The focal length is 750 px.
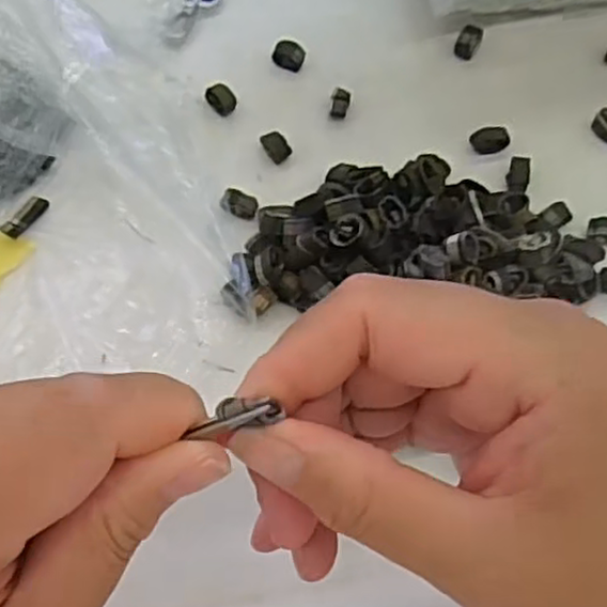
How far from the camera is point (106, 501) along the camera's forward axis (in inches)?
6.63

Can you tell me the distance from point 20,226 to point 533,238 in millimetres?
244

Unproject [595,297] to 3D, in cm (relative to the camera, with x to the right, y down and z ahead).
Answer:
(13.4, 0.0, 37.1)

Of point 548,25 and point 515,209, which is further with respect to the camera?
point 548,25

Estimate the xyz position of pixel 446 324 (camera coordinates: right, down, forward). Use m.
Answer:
(0.032, 0.006, 0.176)

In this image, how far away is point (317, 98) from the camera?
16.85 inches

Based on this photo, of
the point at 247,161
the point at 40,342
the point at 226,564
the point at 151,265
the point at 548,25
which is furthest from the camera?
the point at 548,25

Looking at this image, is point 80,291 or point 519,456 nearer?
point 519,456

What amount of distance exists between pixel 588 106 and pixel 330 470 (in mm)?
329

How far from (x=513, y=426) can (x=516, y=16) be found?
1.153 feet

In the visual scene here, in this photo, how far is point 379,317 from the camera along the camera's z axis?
0.179m

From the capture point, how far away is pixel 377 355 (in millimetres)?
181

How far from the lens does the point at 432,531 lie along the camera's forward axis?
0.567ft

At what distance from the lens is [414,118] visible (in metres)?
0.426

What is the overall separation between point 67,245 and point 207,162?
84 millimetres

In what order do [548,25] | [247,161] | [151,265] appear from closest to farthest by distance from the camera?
[151,265] < [247,161] < [548,25]

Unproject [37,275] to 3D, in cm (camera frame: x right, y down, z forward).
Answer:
(-13.0, -1.4, 35.7)

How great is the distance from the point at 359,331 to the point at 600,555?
7.3 centimetres

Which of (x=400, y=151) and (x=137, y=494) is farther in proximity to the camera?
(x=400, y=151)

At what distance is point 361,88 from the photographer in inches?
17.03

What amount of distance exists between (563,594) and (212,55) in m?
0.353

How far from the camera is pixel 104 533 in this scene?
0.168 meters

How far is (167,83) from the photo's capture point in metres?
0.416
